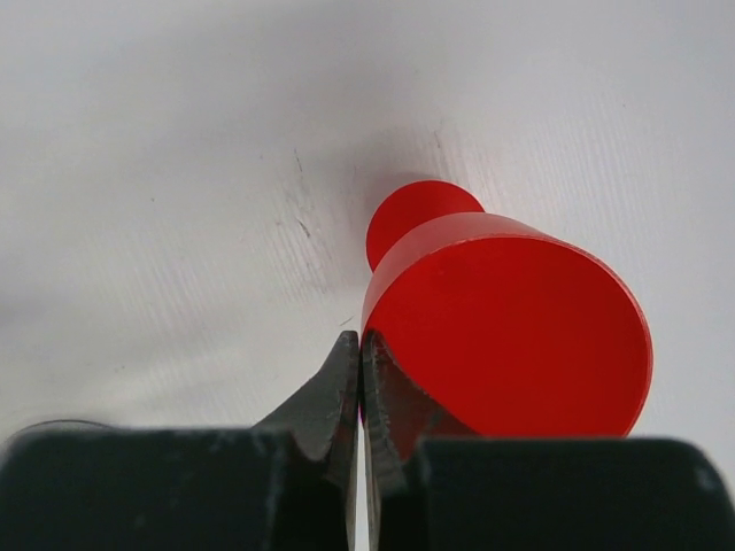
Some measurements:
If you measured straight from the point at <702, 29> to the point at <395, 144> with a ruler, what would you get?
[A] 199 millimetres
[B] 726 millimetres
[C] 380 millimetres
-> [A]
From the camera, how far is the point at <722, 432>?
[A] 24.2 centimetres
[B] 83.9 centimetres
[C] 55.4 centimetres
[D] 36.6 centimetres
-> [D]
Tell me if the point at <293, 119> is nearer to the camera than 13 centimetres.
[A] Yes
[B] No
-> [B]
